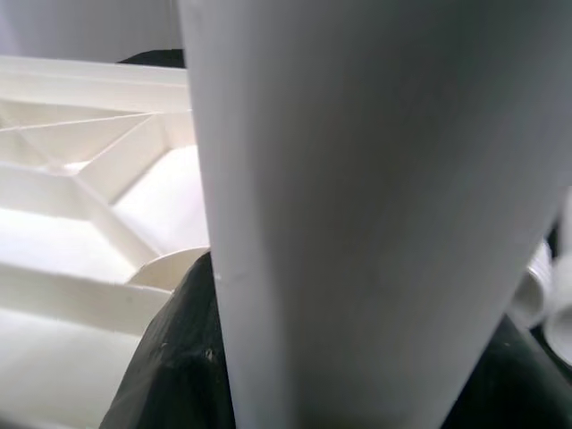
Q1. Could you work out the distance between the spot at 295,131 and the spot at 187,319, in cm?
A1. roughly 3.6 cm

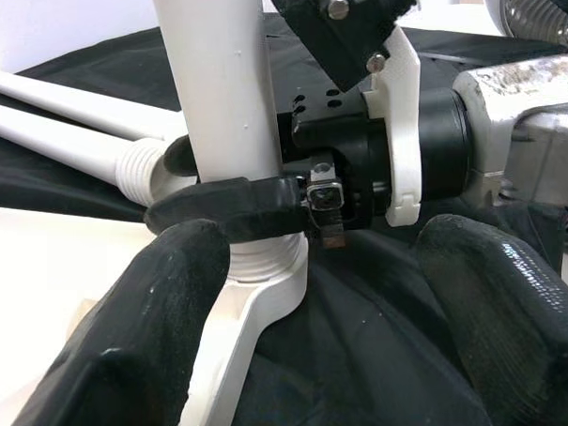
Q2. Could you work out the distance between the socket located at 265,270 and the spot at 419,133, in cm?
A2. roughly 9.0 cm

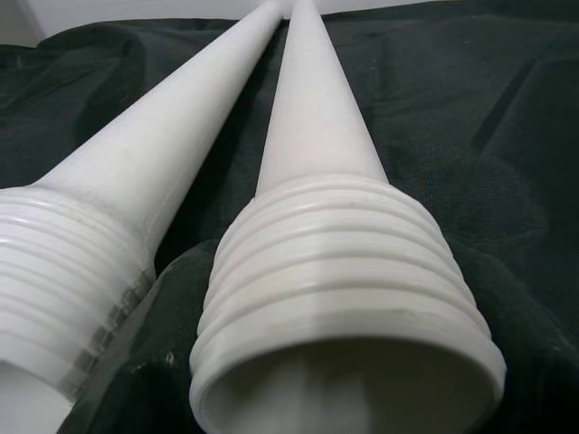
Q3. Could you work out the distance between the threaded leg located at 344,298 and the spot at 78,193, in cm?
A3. roughly 6.5 cm

